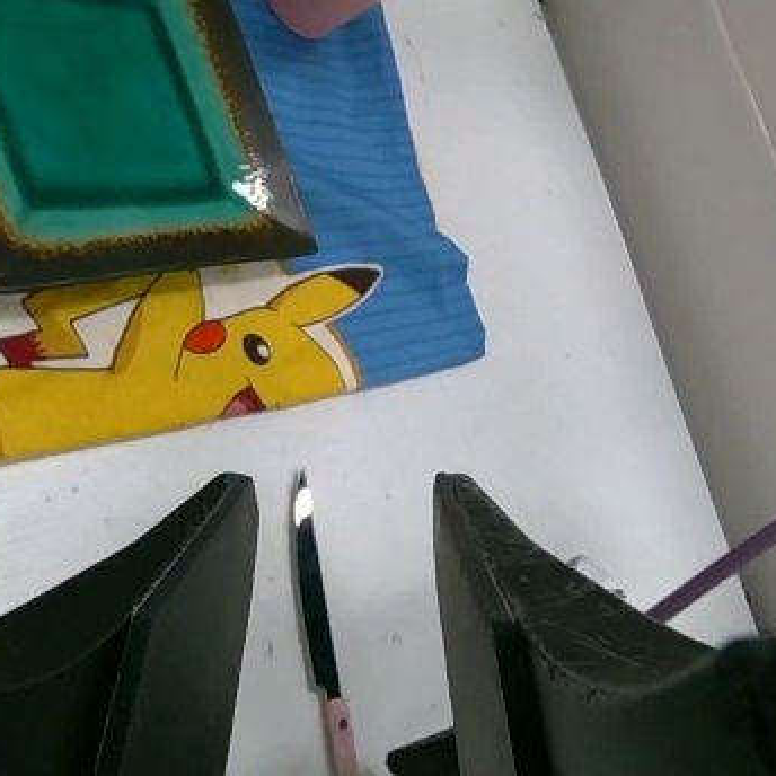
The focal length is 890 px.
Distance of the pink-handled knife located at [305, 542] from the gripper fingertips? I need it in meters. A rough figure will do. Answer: 0.33 m
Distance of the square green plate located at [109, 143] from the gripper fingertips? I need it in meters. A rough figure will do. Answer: 0.35 m
